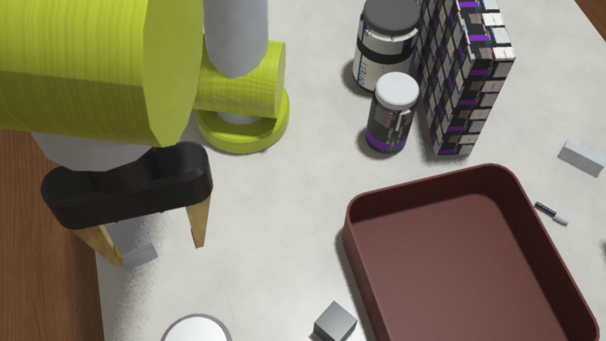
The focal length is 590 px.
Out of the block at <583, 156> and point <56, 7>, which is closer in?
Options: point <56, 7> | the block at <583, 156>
point <56, 7>

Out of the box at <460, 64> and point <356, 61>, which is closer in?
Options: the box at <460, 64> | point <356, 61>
the box at <460, 64>

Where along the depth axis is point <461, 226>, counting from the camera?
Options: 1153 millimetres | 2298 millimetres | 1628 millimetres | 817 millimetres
817 millimetres

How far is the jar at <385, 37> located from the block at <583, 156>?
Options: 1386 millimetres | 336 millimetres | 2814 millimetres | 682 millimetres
336 millimetres

